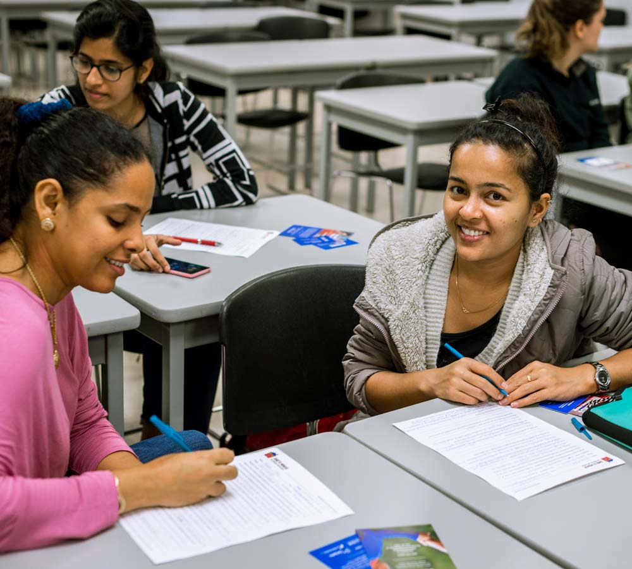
What distance is the black eyeglasses from the camera at in metres? Roughly is fine. Format: JSON Answer: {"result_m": 2.8}
The gold necklace at (45, 303) closer than 0.76 m to the lens? Format: JSON Answer: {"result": false}
How far away does the blue pen at (485, 377) sit from the point where this was shot in metres? Roughly is fine. Format: JSON Answer: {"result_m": 2.0}
1.5 m: is the black headband farther than that from the camera? Format: JSON Answer: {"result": true}
